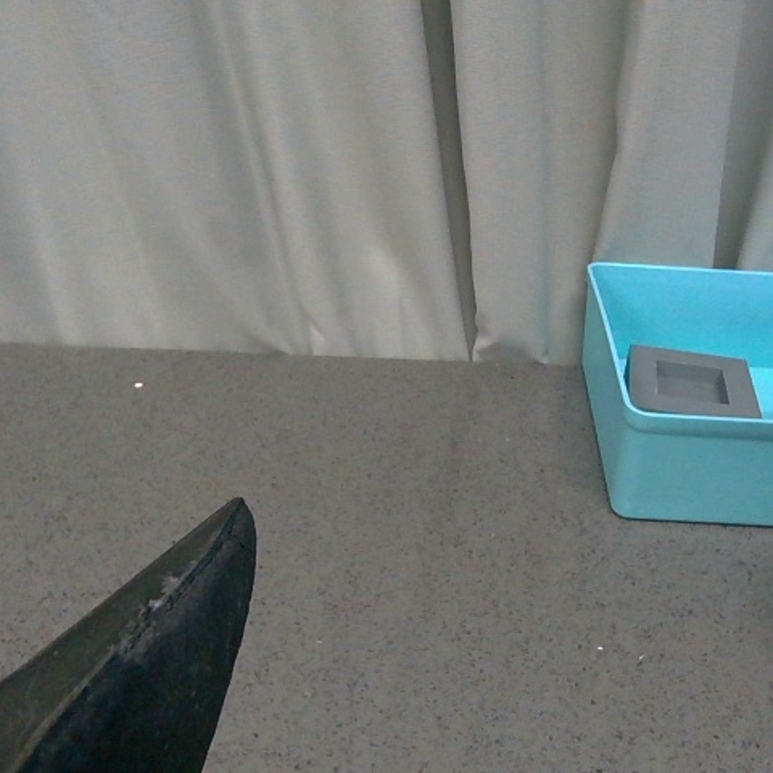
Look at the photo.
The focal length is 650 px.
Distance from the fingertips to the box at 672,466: 35.6 centimetres.
